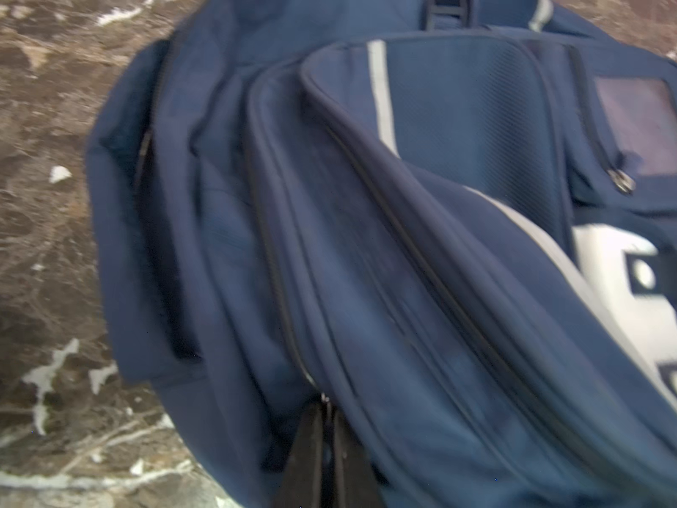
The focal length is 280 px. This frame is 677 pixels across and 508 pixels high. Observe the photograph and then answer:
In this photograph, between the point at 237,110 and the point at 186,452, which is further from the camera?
the point at 186,452

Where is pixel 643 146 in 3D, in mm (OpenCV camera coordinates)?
(200, -66, 195)

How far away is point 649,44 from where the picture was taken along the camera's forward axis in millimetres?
379

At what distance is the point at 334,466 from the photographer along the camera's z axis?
7.3 centimetres

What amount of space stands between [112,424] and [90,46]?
219 millimetres

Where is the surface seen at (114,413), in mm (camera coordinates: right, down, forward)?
(-122, 81, 148)

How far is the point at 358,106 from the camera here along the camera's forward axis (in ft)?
0.46

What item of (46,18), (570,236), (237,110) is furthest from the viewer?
(46,18)

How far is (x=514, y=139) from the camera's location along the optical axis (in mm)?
154

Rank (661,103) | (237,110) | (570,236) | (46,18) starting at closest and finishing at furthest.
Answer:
(237,110), (570,236), (46,18), (661,103)

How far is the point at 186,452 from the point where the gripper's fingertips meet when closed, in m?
0.11

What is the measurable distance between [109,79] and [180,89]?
0.339 ft

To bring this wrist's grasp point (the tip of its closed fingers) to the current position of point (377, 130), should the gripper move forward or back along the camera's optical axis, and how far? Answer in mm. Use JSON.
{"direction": "forward", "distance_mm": 47}

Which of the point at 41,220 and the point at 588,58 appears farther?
the point at 588,58

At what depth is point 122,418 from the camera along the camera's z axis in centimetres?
14.9

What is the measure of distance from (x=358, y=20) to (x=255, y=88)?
0.308 ft

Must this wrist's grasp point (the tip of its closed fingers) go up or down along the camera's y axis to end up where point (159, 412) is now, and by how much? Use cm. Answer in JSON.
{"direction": "down", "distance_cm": 3.2}

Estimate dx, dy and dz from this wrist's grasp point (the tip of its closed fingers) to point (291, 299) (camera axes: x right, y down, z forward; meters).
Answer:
(-0.011, -0.036, 0.002)

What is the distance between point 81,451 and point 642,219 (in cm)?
32.6

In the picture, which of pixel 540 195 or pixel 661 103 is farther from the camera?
pixel 661 103

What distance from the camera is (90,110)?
0.563 ft

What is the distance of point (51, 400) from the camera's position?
0.14 m

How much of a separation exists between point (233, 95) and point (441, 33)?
121mm

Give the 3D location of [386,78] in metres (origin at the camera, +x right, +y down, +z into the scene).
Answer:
(0.025, -0.086, 0.150)

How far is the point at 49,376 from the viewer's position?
0.14 metres

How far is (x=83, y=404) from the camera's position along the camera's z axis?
145 millimetres

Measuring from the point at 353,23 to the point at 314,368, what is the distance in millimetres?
188
